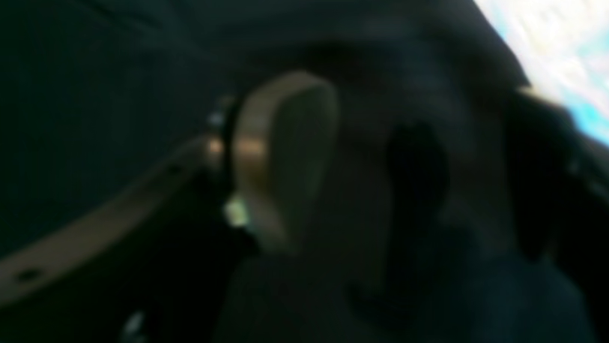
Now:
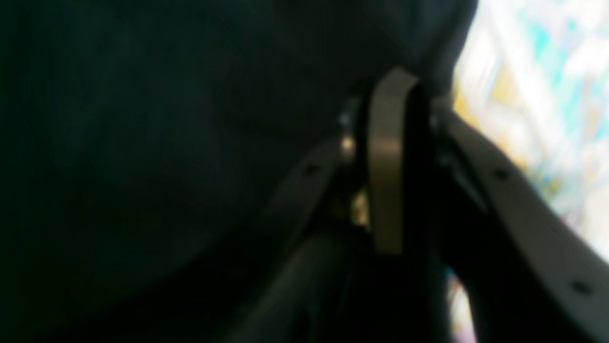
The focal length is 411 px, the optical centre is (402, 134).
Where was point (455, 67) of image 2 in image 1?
hidden
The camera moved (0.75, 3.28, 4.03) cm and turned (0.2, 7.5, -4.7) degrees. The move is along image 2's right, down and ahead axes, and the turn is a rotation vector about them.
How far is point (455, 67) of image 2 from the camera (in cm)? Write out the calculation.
In image 1: hidden, so can't triangulate
Depth by eye ≈ 14.2 cm
